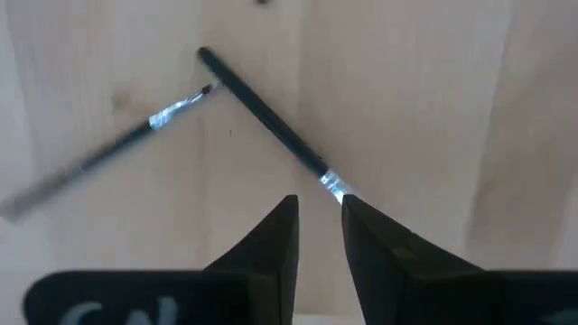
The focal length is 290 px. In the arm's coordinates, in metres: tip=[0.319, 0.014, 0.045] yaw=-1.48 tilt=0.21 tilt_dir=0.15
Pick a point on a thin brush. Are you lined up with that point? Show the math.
Thin brush: at (42, 190)
Where the gripper would land: (308, 186)
Offset right in the image ≈ -0.143 m
Offset up in the image ≈ -0.005 m
Image right, in the arm's axes = (cos(yaw), sin(yaw)) = (cos(-1.48), sin(-1.48)) = (0.091, -0.996)
Image up, in the arm's axes = (-sin(yaw), cos(yaw)) = (0.996, 0.091)
Move = offset right * image right + offset up * image up = -0.143 * (0.091, -0.996) + (-0.005) * (0.996, 0.091) = (-0.018, 0.142) m
Target = tip + move = (0.319, 0.014) + (-0.018, 0.142) = (0.301, 0.156) m
Distance to move = sqrt((-0.018)^2 + 0.142^2) = 0.143 m
Lined up (within 0.02 m)? 0.143 >= 0.02, so no
